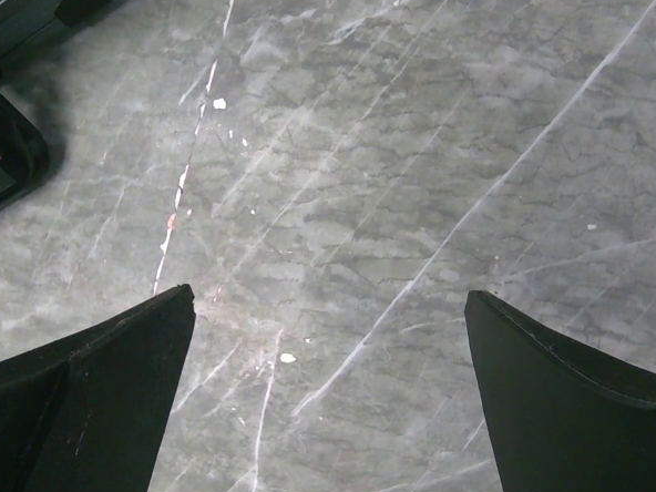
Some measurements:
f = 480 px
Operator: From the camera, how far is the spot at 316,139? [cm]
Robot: 25.3 centimeters.
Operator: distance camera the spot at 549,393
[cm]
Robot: 8.6 centimeters.
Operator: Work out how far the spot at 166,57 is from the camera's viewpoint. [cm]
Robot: 26.3 centimeters.
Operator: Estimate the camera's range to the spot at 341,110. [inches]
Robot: 9.8 inches.
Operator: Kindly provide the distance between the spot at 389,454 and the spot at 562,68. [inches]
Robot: 8.7 inches.
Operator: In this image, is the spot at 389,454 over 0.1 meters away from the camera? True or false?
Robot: True.
